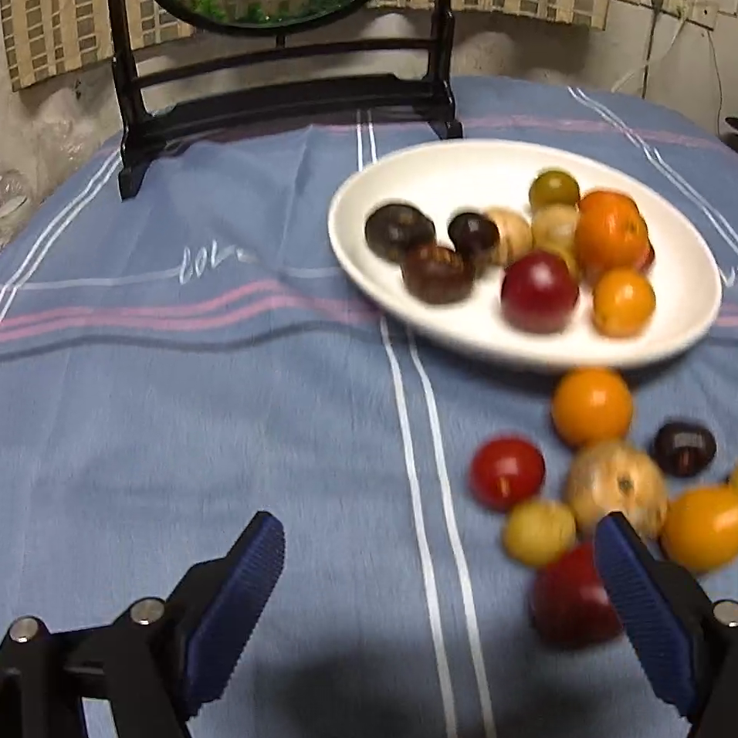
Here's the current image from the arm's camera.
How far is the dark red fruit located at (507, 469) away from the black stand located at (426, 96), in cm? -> Looks like 45.1 cm.
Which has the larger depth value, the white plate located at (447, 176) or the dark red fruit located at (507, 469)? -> The white plate, by depth.
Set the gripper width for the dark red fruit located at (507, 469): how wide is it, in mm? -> Roughly 31 mm.
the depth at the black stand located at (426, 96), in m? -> Around 0.455 m.
